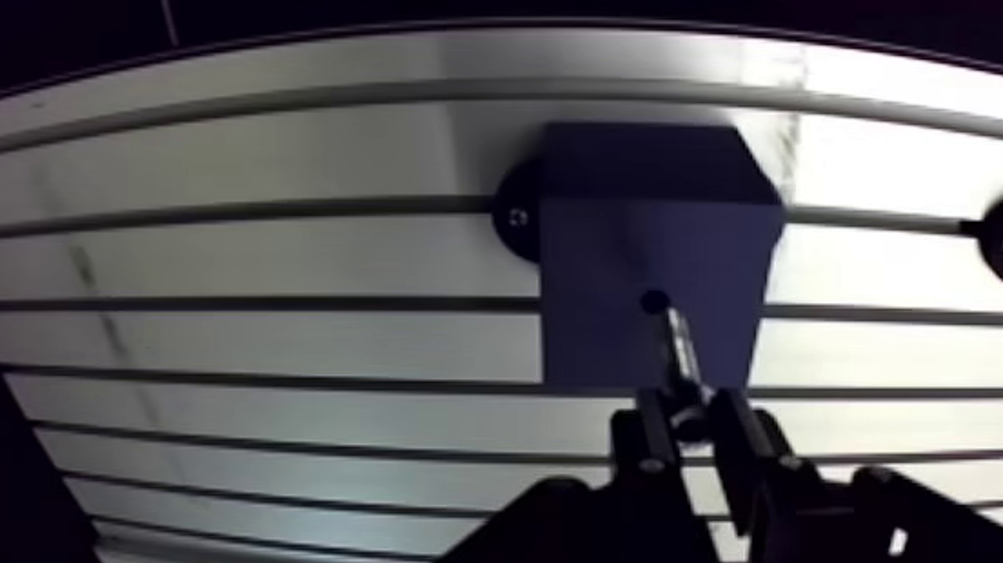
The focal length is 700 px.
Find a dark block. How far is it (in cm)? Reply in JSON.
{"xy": [620, 198], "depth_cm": 20.6}
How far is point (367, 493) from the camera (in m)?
0.398
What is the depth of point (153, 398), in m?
0.361
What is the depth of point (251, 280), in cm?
30.8
